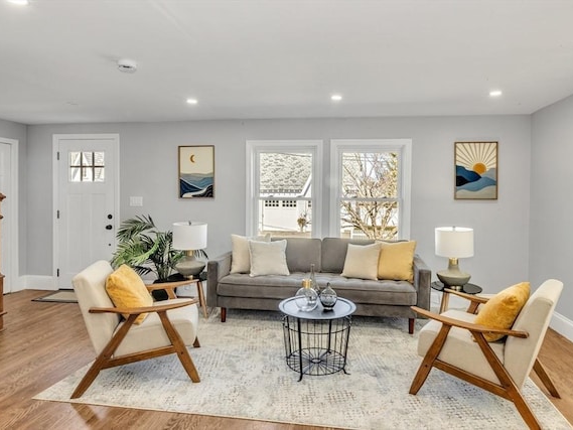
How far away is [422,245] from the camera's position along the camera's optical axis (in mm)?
4764

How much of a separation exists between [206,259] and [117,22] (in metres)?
3.27

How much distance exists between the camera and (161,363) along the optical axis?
300cm

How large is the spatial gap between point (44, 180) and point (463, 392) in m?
5.60

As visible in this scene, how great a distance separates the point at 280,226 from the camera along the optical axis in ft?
16.6

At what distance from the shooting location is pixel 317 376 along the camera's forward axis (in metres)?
2.83

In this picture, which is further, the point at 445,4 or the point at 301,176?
the point at 301,176

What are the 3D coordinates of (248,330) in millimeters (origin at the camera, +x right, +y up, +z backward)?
(-377, -1137, -3777)

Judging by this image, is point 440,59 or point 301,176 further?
point 301,176

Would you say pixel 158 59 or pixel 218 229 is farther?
pixel 218 229

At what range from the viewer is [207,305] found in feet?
13.3

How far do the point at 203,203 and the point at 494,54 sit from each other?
361 cm

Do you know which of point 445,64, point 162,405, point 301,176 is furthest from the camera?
point 301,176

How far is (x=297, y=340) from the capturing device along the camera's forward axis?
11.5 ft

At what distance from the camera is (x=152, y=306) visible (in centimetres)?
267

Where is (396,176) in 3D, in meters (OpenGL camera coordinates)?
(1.38, 0.48, -4.88)

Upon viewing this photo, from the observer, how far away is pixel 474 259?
4669mm

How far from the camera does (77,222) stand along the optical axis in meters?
5.30

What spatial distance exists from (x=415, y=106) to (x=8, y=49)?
366 centimetres

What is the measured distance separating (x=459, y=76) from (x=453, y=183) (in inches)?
71.3

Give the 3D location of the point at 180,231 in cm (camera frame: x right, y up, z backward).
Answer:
(-115, -17, -416)

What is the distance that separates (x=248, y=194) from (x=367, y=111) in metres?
1.78

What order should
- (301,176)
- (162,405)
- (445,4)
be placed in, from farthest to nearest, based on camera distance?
(301,176) > (162,405) > (445,4)
